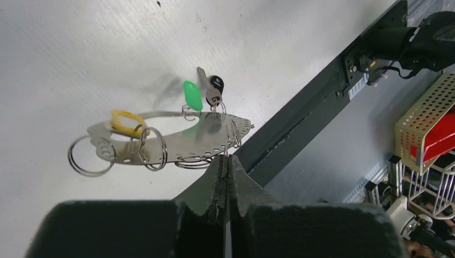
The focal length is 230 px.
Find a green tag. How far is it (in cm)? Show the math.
Pixel: (192, 95)
Edge pixels: (189, 80), (195, 110)
Span in the image = √((195 - 189)² + (110 - 80)²) = 31 px
True span ≈ 3.9 cm
Depth = focal length · true span / span in the image = 230 · 3.9 / 31 = 28.9 cm
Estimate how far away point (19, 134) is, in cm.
23.7
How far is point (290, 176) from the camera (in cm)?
51.6
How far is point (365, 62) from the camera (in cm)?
48.2
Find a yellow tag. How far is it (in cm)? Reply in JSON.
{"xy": [126, 122], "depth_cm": 28.4}
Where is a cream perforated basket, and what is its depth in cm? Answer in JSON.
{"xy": [424, 123], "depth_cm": 64.3}
